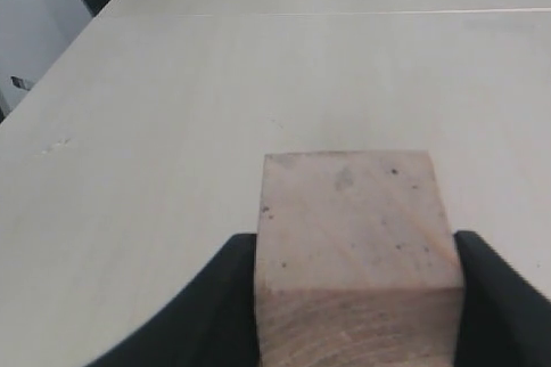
Tell me how far the end effector's fingertips are from the small pale wood cube seen at (x=361, y=279). Reply in plain English.
Answer:
Right now, the small pale wood cube seen at (x=361, y=279) is 2.7 centimetres from the gripper tips.
